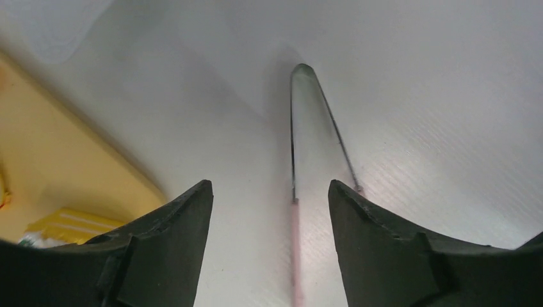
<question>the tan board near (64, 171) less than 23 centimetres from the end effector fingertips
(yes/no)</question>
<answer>yes</answer>
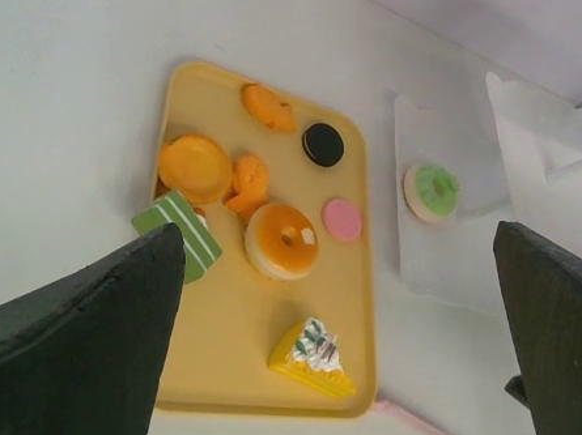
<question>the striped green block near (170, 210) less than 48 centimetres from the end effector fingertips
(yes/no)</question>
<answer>yes</answer>
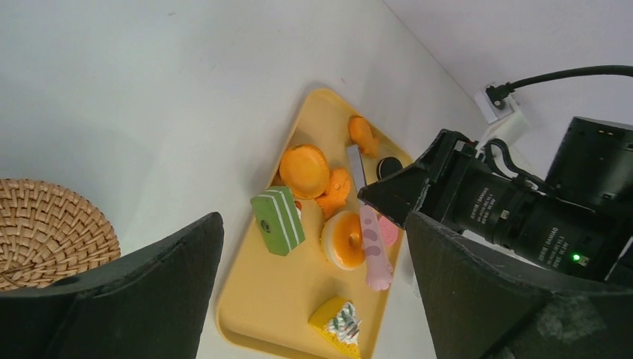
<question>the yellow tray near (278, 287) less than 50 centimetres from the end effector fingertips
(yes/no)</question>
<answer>yes</answer>
